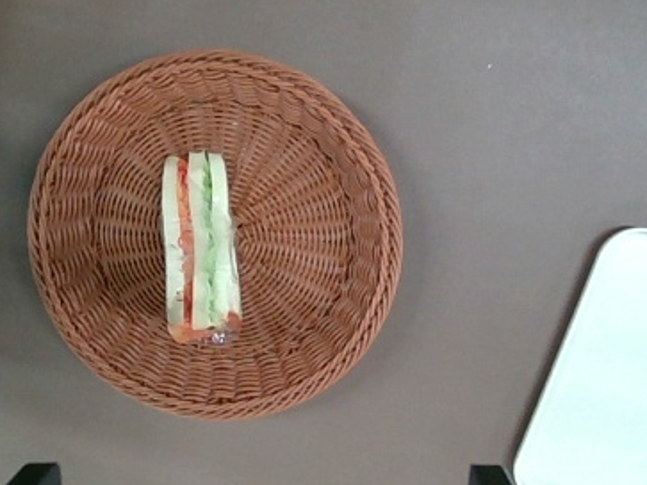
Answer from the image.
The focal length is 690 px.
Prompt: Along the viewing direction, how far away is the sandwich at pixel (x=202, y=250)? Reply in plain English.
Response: The depth is 50.7 centimeters.

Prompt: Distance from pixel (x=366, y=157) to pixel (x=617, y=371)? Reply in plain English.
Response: Around 30.0 centimeters.

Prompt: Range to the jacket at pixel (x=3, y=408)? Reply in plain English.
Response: I can't find the jacket in this picture.

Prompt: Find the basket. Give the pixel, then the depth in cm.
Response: (x=318, y=173), 56.7 centimeters

